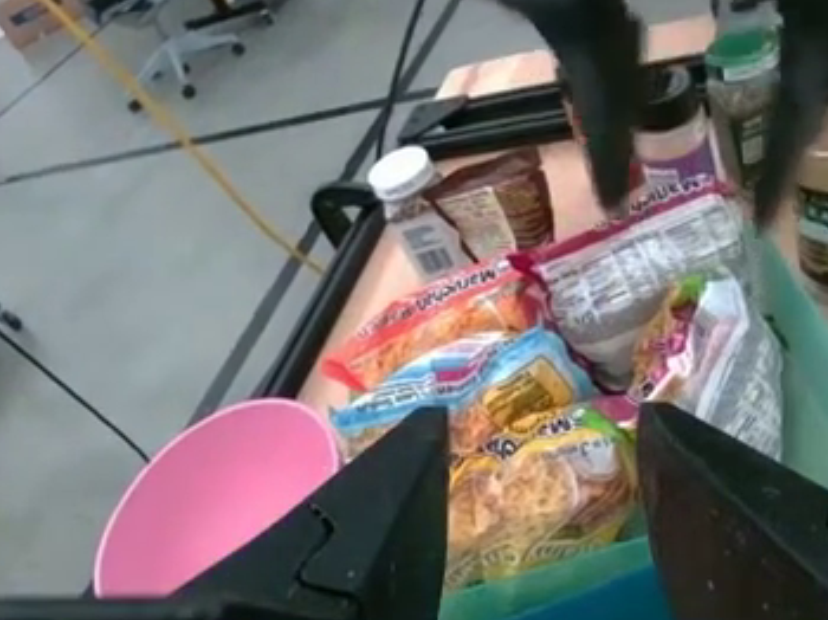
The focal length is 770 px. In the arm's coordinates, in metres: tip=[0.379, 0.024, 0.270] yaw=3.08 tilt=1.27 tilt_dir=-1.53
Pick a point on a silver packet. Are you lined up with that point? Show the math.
Silver packet: pixel (649, 289)
Spot straight below the gripper: below the picture
Gap right in the picture ≈ 0.026 m
Gap up in the picture ≈ 0.233 m
Picture right, in the arm's axes = (cos(yaw), sin(yaw)) = (cos(3.08), sin(3.08)) = (-0.998, 0.062)
Picture up, in the arm's axes = (-sin(yaw), cos(yaw)) = (-0.062, -0.998)
Move = gap right × picture right + gap up × picture up = 0.026 × (-0.998, 0.062) + 0.233 × (-0.062, -0.998) = (-0.040, -0.231) m
Goal = tip + move = (0.379, 0.024) + (-0.040, -0.231) = (0.339, -0.207) m
Length of the move = √((-0.040)² + (-0.231)²) = 0.234 m
Lined up (within 0.02 m)? 0.234 ≥ 0.02, so no
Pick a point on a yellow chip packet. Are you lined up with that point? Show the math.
Yellow chip packet: pixel (507, 429)
Spot straight below the gripper: below the picture
Gap right in the picture ≈ -0.053 m
Gap up in the picture ≈ 0.166 m
Picture right, in the arm's axes = (cos(yaw), sin(yaw)) = (cos(3.08), sin(3.08)) = (-0.998, 0.062)
Picture up, in the arm's axes = (-sin(yaw), cos(yaw)) = (-0.062, -0.998)
Move = gap right × picture right + gap up × picture up = -0.053 × (-0.998, 0.062) + 0.166 × (-0.062, -0.998) = (0.043, -0.169) m
Goal = tip + move = (0.379, 0.024) + (0.043, -0.169) = (0.422, -0.145) m
Length of the move = √(0.043² + (-0.169)²) = 0.174 m
Lined up (within 0.02 m)? 0.174 ≥ 0.02, so no
